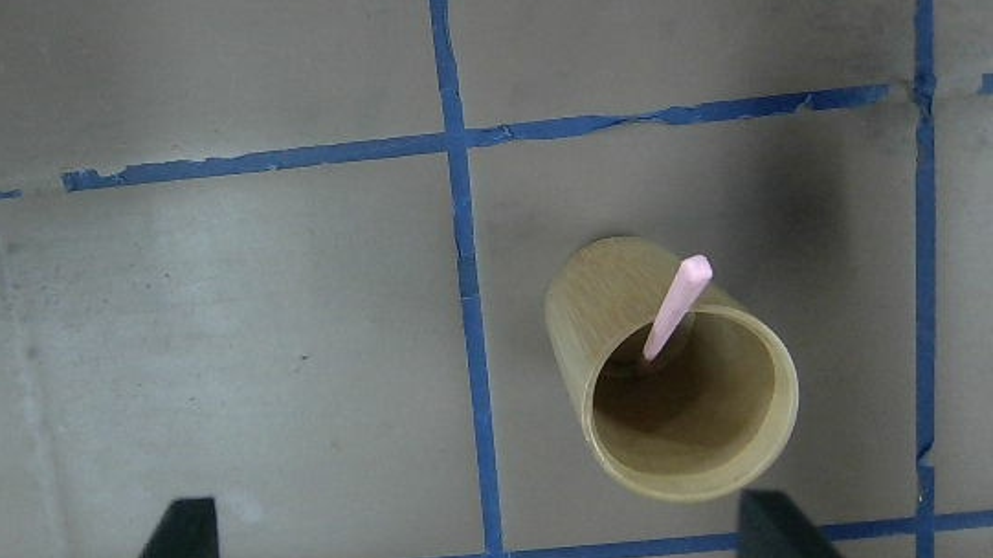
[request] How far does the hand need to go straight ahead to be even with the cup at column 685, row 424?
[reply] Roughly 21.8 cm.
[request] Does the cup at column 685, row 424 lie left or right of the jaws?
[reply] Right.
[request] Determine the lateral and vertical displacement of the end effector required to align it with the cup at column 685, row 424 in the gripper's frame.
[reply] Right 11.2 cm; down 6.1 cm.
